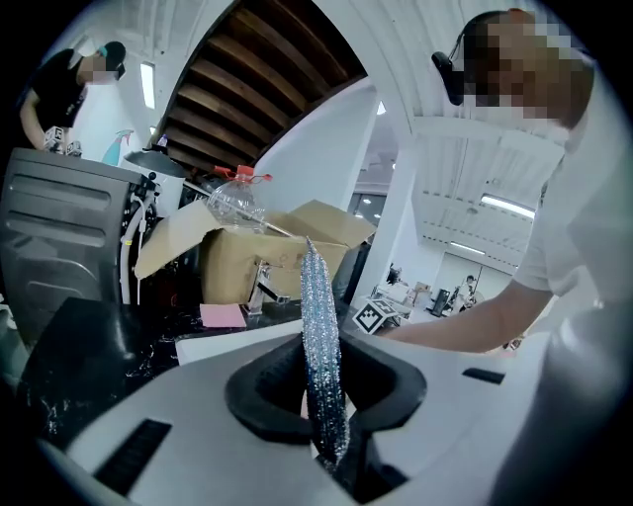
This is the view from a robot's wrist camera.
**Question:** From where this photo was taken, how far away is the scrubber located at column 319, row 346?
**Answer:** Roughly 3.2 in.

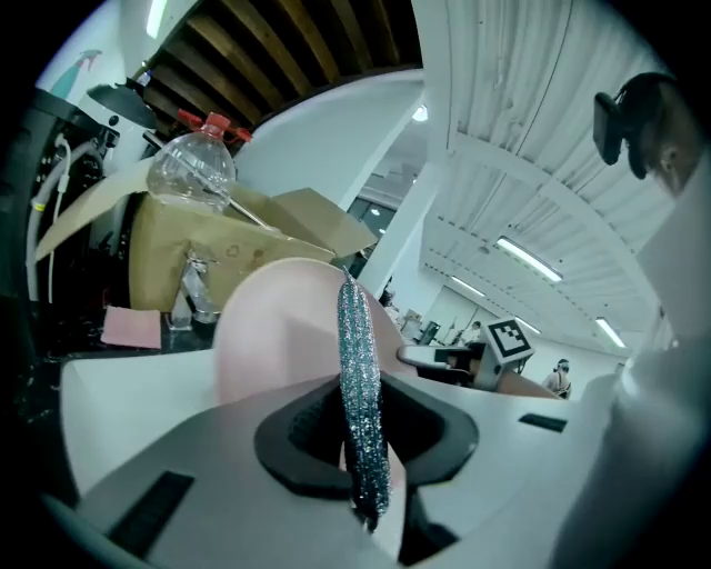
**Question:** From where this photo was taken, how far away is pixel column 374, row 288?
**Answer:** Roughly 63.7 in.

